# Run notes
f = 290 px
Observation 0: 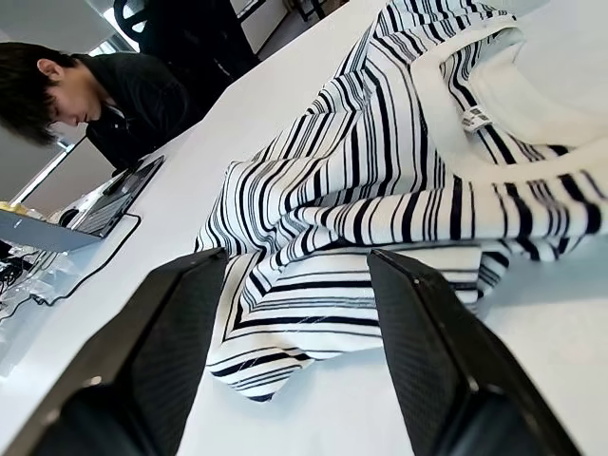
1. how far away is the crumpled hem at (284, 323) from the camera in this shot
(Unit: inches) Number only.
6.3
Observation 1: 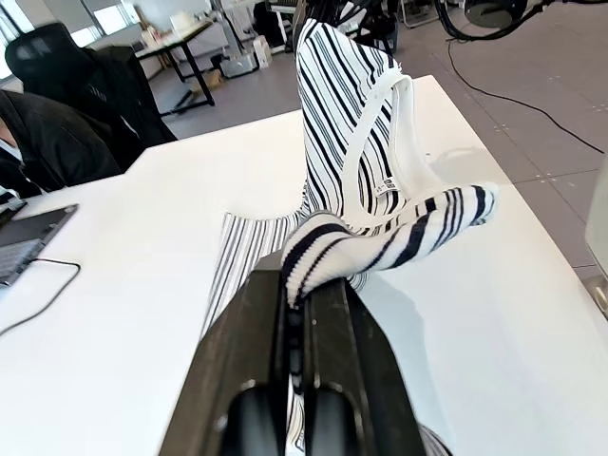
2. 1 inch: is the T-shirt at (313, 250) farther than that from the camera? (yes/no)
Yes
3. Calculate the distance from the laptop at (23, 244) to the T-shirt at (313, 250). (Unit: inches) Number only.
35.5
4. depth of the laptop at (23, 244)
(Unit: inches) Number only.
26.6
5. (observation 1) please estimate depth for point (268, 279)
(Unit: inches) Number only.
2.8
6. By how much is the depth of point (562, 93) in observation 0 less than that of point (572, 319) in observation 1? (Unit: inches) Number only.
4.0
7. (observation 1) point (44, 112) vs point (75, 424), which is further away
point (44, 112)
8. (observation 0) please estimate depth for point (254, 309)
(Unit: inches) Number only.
6.9
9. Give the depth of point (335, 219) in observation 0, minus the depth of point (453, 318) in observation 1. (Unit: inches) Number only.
-5.7
